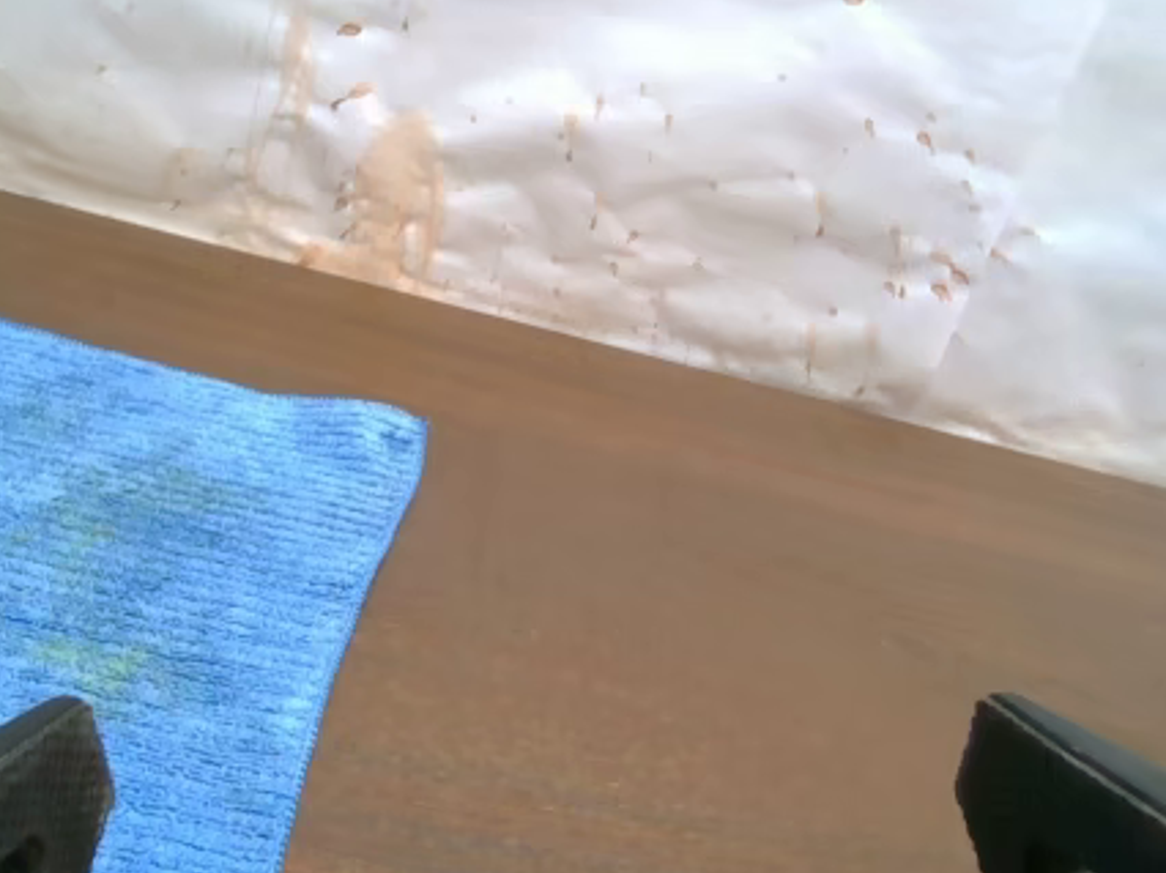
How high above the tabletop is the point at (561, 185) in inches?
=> 3.8 inches
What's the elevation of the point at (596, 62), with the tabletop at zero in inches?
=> 6.9 inches
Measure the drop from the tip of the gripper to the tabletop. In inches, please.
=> 6.6 inches
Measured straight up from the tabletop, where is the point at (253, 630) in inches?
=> 0.0 inches
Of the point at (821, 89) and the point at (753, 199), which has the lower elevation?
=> the point at (753, 199)
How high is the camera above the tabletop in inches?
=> 9.7 inches
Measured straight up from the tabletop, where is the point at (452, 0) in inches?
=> 7.4 inches
